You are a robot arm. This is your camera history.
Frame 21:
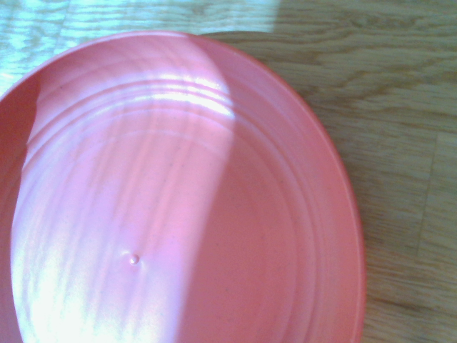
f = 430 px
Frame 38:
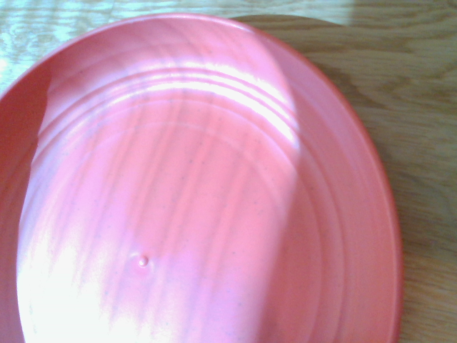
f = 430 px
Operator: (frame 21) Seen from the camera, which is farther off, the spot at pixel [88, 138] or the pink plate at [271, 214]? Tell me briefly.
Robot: The spot at pixel [88, 138] is deeper.
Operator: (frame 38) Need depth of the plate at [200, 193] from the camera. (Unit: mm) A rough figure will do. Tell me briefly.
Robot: Roughly 180 mm from the viewpoint.
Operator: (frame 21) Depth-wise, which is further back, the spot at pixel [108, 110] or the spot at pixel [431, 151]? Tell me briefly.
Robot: The spot at pixel [108, 110], I'd say.
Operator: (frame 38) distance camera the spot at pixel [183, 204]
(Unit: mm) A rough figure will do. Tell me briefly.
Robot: 181 mm, roughly.
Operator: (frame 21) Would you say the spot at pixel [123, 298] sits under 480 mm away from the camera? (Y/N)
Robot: Y.
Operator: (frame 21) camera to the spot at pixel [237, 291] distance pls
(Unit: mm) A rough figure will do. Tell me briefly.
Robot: About 184 mm from the camera.
